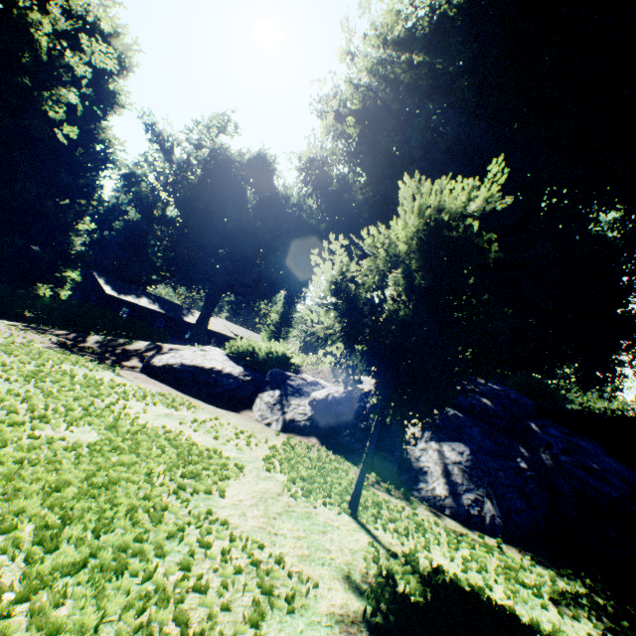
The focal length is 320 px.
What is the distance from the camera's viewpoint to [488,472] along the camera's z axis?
621 centimetres

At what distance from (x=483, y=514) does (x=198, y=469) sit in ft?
16.1

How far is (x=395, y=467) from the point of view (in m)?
6.78

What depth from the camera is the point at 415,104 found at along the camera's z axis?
20703 mm

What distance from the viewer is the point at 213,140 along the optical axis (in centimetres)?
3497

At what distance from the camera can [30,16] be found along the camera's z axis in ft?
46.4

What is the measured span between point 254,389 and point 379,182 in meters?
16.4

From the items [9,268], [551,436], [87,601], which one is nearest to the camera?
[87,601]

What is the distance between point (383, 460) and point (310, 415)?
2276 millimetres

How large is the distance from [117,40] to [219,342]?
37.9 meters

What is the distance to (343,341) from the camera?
4703mm

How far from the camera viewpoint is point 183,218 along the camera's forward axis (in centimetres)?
3825

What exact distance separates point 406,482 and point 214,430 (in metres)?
4.03

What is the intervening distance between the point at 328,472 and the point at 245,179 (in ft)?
119

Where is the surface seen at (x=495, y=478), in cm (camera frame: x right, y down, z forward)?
(343, 311, 615)

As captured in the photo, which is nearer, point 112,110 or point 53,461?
point 53,461

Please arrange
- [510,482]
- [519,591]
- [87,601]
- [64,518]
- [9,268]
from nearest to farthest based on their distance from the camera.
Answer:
[87,601] < [64,518] < [519,591] < [510,482] < [9,268]

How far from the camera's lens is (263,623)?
2.16 metres

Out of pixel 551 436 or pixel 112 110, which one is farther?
pixel 112 110

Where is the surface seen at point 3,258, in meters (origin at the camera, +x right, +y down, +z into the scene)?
(-19.81, -3.72, 20.03)

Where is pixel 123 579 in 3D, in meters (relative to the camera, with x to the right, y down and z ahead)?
(-1.27, 1.71, 2.08)

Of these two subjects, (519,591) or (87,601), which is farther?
(519,591)

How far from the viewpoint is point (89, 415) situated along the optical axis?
15.8 feet
